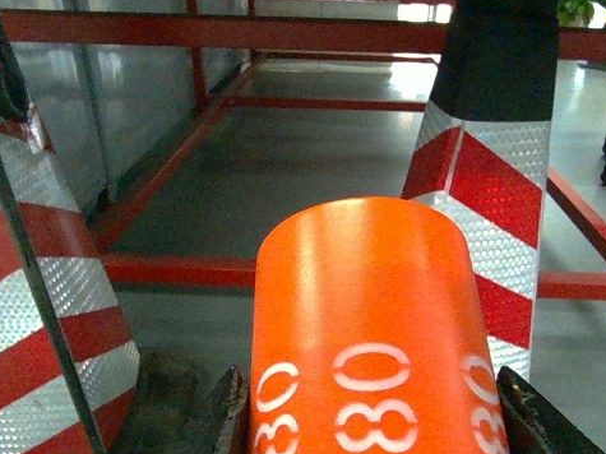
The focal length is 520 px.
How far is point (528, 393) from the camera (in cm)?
8.3
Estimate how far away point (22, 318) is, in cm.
53.4
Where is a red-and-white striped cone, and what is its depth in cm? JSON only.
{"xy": [479, 165], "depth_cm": 51.5}
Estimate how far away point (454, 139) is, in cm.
51.0
